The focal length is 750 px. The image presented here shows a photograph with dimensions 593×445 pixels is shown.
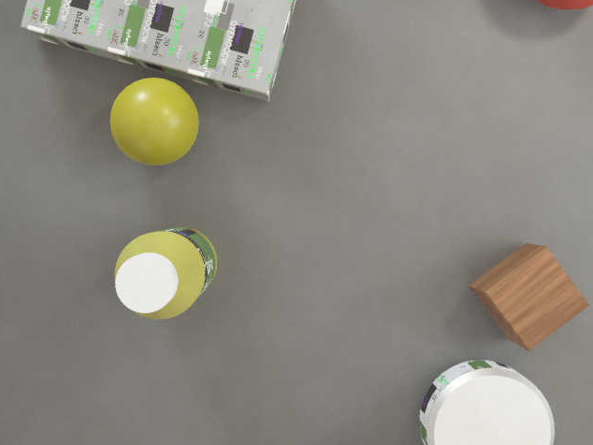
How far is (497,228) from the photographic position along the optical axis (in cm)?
52.5

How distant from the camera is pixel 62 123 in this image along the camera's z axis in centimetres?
51.8

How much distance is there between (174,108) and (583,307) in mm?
290

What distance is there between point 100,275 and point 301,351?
5.87 inches

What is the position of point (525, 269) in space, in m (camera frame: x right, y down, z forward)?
(0.147, 0.030, 0.484)

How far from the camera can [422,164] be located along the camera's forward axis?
1.716ft

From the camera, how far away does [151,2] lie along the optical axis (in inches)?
19.02

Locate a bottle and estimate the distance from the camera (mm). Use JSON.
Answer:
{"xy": [165, 272], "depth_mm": 382}

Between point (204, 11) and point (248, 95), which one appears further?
point (248, 95)

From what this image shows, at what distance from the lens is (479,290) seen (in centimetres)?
49.7

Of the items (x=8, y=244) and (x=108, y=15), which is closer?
(x=108, y=15)

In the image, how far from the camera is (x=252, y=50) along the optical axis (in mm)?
485

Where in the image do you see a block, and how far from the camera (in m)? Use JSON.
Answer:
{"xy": [528, 295], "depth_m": 0.484}

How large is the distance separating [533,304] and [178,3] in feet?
0.98

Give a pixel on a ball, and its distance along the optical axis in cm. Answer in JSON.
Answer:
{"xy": [154, 122], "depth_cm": 46.3}

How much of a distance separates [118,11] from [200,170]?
117mm

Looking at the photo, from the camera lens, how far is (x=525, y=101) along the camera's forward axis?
1.718ft

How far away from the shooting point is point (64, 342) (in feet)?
1.71

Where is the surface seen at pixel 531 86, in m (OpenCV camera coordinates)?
(0.164, -0.095, 0.523)

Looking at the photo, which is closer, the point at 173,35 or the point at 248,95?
the point at 173,35
